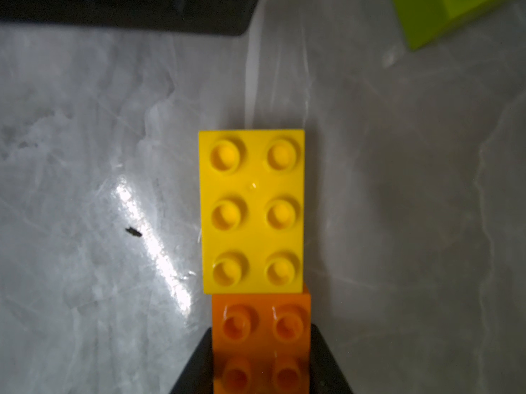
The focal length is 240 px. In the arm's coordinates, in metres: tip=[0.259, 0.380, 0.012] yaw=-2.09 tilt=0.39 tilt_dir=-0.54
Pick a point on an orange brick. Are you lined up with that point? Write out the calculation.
Orange brick: at (260, 324)
Spot straight below the gripper: (254, 342)
Offset right in the image ≈ 0.002 m
Offset up in the image ≈ 0.017 m
Image right, in the arm's axes = (cos(yaw), sin(yaw)) = (cos(-2.09), sin(-2.09)) = (-0.496, -0.868)
Image up, in the arm's axes = (-sin(yaw), cos(yaw)) = (0.868, -0.496)
Move = offset right × image right + offset up × image up = 0.002 × (-0.496, -0.868) + 0.017 × (0.868, -0.496) = (0.014, -0.010) m
Target = tip + move = (0.259, 0.380) + (0.014, -0.010) = (0.273, 0.370) m
Distance to move = √(0.014² + (-0.010)²) = 0.017 m
Lined up (within 0.02 m)? 0.017 < 0.02, so yes
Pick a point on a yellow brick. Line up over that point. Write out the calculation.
Yellow brick: at (251, 162)
Spot straight below the gripper: (254, 342)
Offset right in the image ≈ -0.002 m
Offset up in the image ≈ 0.064 m
Image right, in the arm's axes = (cos(yaw), sin(yaw)) = (cos(-2.09), sin(-2.09)) = (-0.496, -0.868)
Image up, in the arm's axes = (-sin(yaw), cos(yaw)) = (0.868, -0.496)
Move = offset right × image right + offset up × image up = -0.002 × (-0.496, -0.868) + 0.064 × (0.868, -0.496) = (0.057, -0.030) m
Target = tip + move = (0.259, 0.380) + (0.057, -0.030) = (0.316, 0.350) m
Distance to move = √(0.057² + (-0.030)²) = 0.064 m
Lined up already (within 0.02 m)? 0.064 ≥ 0.02, so no
